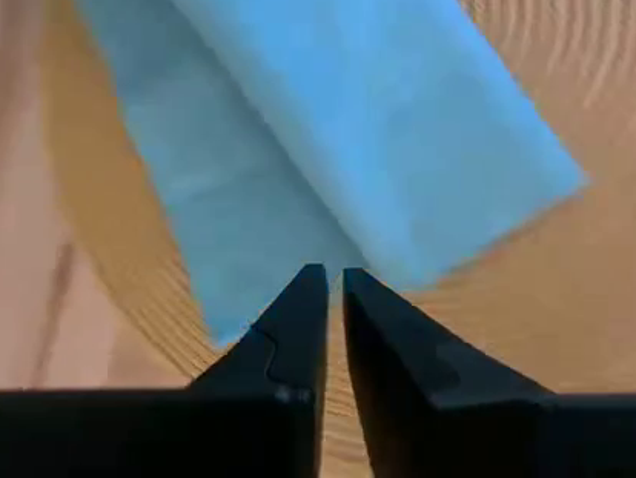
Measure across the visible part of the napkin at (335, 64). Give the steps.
True span ≈ 15.9 cm
Endpoints: (136, 148), (462, 11)
Apparent span = √((462 − 136)² + (148 − 11)²) = 354 px
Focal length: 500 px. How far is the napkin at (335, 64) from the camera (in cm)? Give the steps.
Depth = focal length × true span / apparent span = 500 × 15.9 / 354 = 22.5 cm
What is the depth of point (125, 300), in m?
0.245
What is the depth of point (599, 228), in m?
0.180
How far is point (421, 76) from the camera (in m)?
0.200
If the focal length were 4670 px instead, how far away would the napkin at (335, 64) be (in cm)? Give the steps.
Depth = focal length × true span / apparent span = 4670 × 15.9 / 354 = 209.8 cm
